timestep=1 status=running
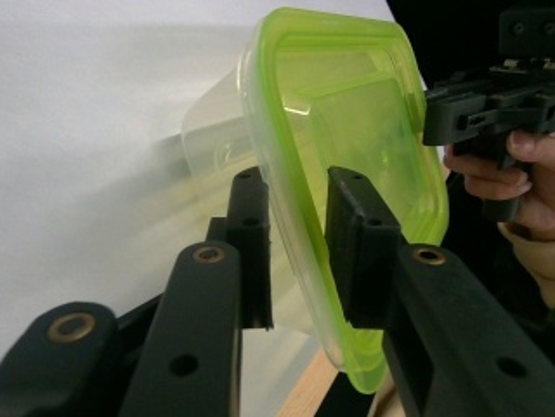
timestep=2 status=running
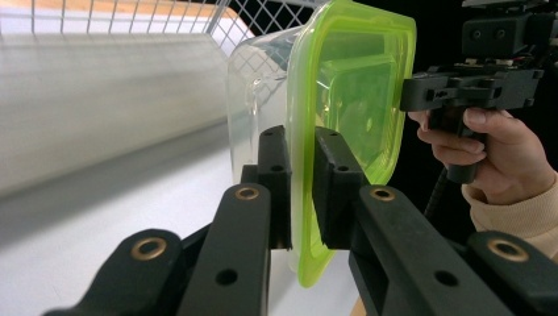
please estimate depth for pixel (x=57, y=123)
261mm
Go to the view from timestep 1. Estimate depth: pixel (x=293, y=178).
105mm
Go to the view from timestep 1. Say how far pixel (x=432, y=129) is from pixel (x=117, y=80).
166mm
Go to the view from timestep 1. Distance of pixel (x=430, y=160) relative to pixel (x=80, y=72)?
189mm
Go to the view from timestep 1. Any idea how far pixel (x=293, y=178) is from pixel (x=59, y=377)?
72mm
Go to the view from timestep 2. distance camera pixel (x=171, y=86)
372mm
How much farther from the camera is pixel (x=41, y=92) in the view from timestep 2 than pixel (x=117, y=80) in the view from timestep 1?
128mm
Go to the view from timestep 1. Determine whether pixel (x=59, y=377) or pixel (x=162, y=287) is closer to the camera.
Pixel (x=59, y=377)
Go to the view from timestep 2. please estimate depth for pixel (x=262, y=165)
86mm
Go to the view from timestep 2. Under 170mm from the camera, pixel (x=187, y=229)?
No
